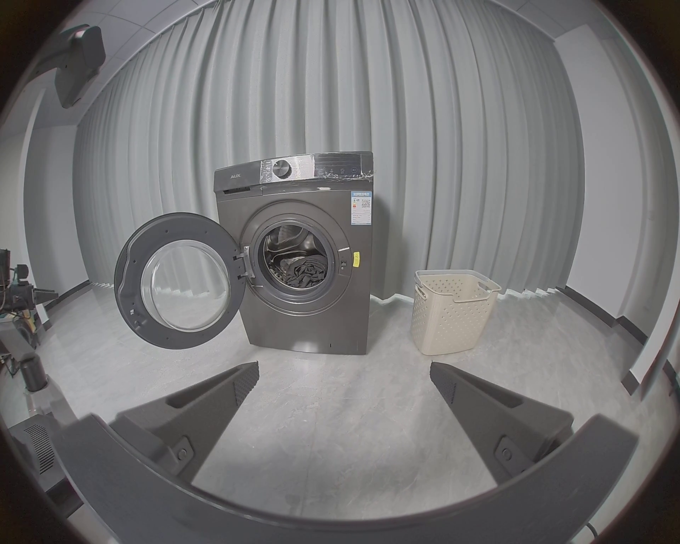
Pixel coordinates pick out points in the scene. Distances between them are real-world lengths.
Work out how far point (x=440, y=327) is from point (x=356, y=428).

About 521 millimeters apart.

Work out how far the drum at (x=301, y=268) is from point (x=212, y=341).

About 689 millimeters apart.

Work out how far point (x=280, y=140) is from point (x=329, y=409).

About 1390 millimeters apart.

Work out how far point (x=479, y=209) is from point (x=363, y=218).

About 976 millimeters apart.

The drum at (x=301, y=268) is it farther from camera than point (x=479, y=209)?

no

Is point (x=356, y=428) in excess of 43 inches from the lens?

no

